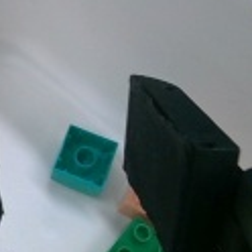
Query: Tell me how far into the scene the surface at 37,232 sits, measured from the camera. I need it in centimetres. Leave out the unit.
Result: 26.7
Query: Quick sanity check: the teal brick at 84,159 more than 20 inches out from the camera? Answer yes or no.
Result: No
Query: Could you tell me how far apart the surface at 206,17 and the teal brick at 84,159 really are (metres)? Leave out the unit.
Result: 0.118
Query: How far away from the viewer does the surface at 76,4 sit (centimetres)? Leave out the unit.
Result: 24.8
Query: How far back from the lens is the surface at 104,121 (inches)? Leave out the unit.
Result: 11.9
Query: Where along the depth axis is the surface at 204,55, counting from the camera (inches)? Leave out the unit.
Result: 8.7
